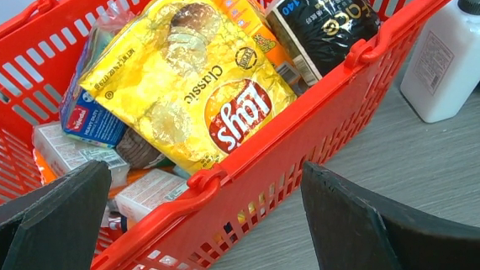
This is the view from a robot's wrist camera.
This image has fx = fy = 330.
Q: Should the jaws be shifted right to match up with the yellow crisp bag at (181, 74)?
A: nope
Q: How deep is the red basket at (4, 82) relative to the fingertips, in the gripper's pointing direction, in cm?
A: roughly 21.2 cm
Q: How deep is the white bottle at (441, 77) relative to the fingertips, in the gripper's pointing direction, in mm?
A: roughly 216 mm
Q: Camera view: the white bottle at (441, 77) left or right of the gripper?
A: right
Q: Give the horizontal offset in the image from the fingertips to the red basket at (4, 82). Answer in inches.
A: left 9.5 in
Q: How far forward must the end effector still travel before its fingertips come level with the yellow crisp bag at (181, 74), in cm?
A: roughly 19.4 cm
